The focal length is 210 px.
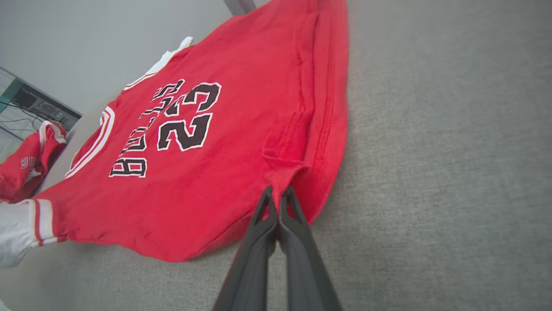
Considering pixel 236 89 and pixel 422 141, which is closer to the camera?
pixel 422 141

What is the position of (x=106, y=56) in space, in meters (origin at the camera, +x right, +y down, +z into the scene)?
(-0.606, -0.422, 0.745)

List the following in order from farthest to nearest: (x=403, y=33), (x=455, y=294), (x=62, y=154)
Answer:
1. (x=62, y=154)
2. (x=403, y=33)
3. (x=455, y=294)

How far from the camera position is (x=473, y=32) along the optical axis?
143mm

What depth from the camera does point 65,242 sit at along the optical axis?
27.3 cm

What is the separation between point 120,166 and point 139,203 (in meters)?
0.081

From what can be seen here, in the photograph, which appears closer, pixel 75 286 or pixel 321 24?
pixel 321 24

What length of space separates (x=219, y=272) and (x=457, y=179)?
162 millimetres

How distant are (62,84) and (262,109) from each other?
46.15 inches

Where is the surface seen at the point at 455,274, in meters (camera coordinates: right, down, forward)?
(0.087, 0.049, 0.099)

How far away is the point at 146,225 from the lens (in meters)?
0.198

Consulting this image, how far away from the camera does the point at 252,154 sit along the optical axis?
0.176 m

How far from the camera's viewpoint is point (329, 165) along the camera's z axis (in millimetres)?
139

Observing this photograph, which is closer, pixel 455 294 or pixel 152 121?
pixel 455 294

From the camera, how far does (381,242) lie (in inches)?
4.63

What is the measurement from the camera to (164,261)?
17.8cm

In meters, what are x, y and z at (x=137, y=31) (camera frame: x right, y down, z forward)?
(-0.436, -0.452, 0.658)

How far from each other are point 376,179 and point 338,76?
0.304 ft

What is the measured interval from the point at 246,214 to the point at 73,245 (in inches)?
10.66

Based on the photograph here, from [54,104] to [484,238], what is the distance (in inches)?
58.39

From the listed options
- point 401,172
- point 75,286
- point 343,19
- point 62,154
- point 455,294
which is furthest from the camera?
point 62,154

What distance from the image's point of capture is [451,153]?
4.63 inches

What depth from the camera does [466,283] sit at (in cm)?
9.6
